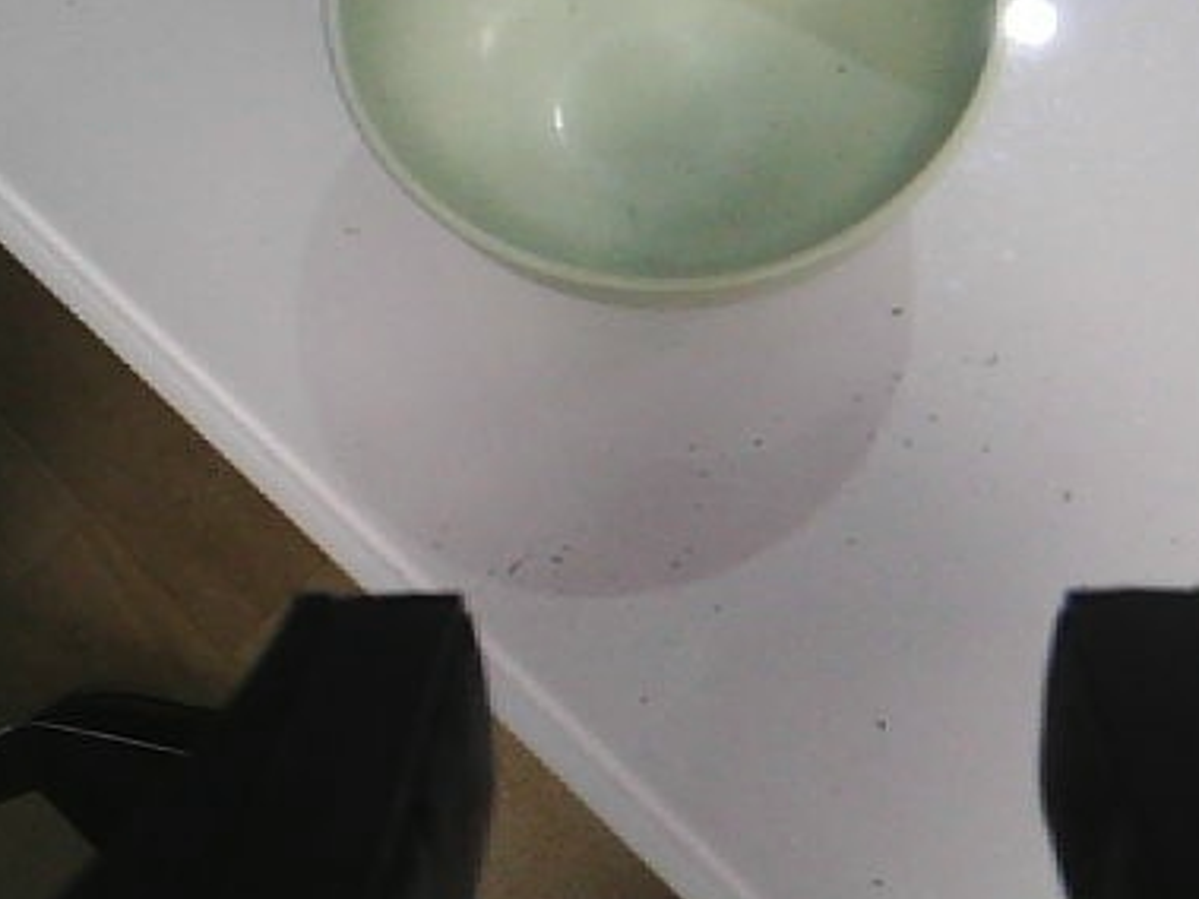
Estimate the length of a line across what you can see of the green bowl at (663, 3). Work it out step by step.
Real span ≈ 12.9 cm
Edge pixels: (330, 3), (994, 3)
Span in pixels = 994 - 330 = 664 px
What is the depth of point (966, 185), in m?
0.360
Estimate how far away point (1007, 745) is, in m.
0.314
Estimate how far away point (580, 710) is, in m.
0.317
